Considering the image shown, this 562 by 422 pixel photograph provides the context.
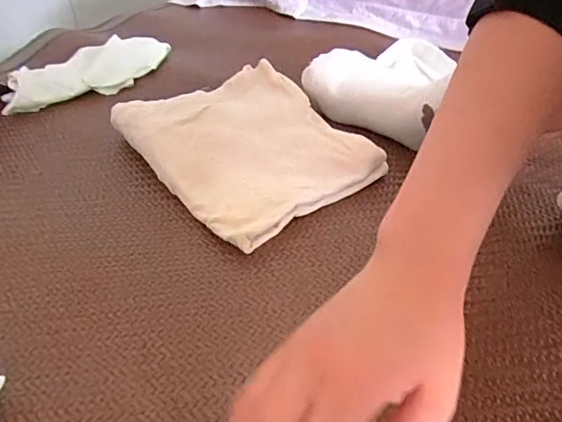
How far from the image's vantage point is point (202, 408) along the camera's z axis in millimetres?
293

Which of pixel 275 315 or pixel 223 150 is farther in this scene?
pixel 223 150

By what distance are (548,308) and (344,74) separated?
0.341 m

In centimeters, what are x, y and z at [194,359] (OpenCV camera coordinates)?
(-5.4, 9.3, 31.7)

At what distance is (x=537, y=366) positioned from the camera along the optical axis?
31.3 cm

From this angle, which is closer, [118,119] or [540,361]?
[540,361]

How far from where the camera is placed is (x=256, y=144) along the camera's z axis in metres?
0.479

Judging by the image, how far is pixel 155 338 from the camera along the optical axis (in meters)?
0.332

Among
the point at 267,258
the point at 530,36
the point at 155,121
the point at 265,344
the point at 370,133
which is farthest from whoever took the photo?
the point at 370,133

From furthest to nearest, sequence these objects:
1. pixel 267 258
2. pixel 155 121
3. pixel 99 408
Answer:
1. pixel 155 121
2. pixel 267 258
3. pixel 99 408

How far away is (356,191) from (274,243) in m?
0.100

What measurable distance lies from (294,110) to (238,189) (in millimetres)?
126

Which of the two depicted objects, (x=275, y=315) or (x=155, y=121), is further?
(x=155, y=121)

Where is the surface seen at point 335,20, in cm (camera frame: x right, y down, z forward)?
(8.4, -29.3, 77.7)

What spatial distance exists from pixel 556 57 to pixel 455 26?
52.0cm

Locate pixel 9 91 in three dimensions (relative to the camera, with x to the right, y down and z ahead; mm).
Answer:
(-325, -143, 605)

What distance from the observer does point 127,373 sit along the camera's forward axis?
312 mm

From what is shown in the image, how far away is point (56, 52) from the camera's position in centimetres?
78.7

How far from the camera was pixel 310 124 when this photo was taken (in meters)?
0.500

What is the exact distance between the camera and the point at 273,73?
558 millimetres

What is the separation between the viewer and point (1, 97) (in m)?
0.606

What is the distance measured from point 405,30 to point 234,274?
536 millimetres

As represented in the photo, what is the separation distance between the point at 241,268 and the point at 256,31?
515 millimetres
